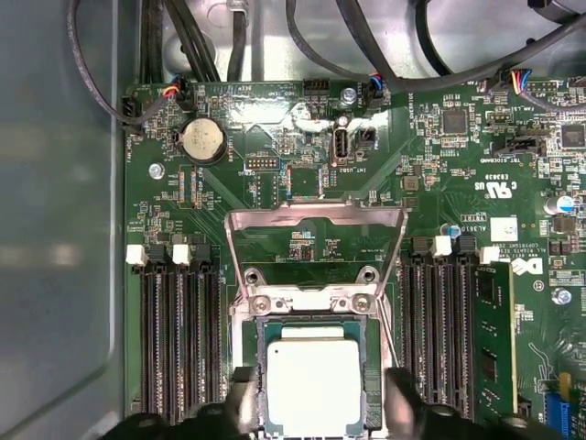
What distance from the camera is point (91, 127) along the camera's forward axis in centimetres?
15.4

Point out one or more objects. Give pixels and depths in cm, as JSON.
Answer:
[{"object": "cpu cover", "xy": [317, 214], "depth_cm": 17.6}, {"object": "green motherboard", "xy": [274, 183], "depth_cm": 17.7}]

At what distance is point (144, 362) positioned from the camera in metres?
0.171

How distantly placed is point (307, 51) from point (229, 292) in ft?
0.362

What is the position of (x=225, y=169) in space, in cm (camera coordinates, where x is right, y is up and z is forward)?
(-3.3, 2.7, 17.7)

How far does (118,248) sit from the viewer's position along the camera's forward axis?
17.3 centimetres

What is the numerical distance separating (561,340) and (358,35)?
0.552 ft

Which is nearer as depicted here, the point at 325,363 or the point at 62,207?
the point at 62,207

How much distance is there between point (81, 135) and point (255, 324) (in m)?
0.111

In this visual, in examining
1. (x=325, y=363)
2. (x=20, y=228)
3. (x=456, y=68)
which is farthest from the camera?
(x=456, y=68)

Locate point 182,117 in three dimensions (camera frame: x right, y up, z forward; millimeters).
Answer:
(-55, 53, 178)

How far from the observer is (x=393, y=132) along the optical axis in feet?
0.582

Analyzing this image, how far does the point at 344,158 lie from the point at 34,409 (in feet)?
0.488

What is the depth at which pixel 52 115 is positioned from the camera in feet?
0.421

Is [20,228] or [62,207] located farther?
[62,207]

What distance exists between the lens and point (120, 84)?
0.577 feet

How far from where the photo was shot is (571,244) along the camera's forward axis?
0.567 ft

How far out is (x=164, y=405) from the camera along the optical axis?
0.171m
